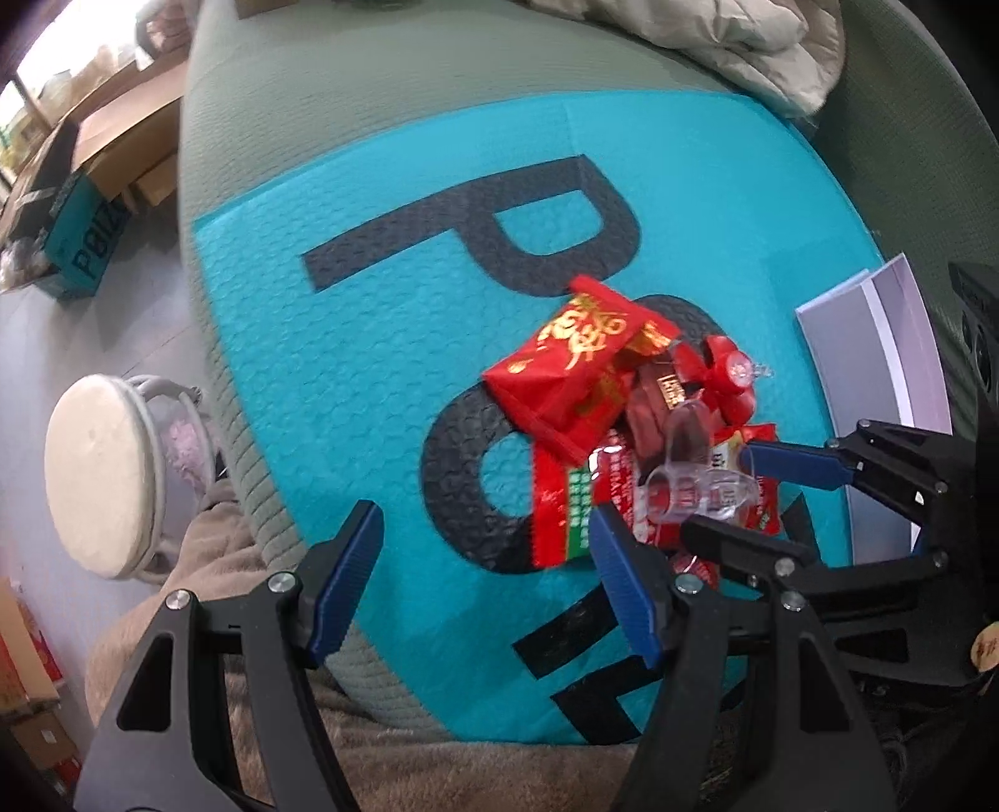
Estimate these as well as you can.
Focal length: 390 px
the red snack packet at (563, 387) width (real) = 4.4 cm
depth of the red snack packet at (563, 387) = 14.1 cm
